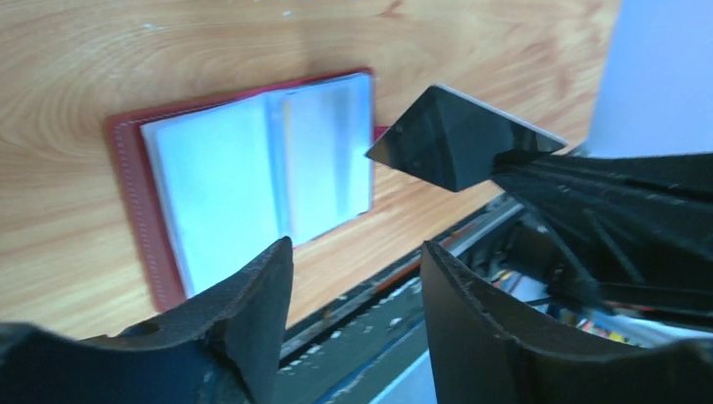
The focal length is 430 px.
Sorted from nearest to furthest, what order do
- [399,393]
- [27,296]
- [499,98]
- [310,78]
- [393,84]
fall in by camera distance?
[27,296] → [310,78] → [393,84] → [499,98] → [399,393]

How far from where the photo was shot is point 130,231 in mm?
194

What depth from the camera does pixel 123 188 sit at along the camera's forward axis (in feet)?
0.605

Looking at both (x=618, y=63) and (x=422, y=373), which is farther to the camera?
(x=618, y=63)

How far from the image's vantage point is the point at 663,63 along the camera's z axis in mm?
615

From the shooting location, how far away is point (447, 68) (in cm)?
33.3

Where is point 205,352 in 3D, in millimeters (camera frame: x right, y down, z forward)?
(-22, 22, 62)

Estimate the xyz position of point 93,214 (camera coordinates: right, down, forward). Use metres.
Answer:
(-0.112, 0.005, 0.180)

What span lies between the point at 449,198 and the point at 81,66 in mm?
316

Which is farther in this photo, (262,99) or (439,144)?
(262,99)

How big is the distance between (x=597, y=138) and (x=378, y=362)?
22.24 inches

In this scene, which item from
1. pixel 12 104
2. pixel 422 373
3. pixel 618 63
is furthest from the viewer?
pixel 618 63

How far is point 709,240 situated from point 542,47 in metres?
0.362

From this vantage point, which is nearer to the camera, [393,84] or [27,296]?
[27,296]

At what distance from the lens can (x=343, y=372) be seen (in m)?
0.369

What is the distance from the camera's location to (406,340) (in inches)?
16.95

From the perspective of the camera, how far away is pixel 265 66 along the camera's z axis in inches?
8.53

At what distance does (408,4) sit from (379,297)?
238mm

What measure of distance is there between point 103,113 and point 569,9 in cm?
48.8

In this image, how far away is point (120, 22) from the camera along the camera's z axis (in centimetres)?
16.4

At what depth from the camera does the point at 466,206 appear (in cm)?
44.2

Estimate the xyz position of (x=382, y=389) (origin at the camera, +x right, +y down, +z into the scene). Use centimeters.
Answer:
(2.6, 19.0, 43.1)

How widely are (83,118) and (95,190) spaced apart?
0.099 ft
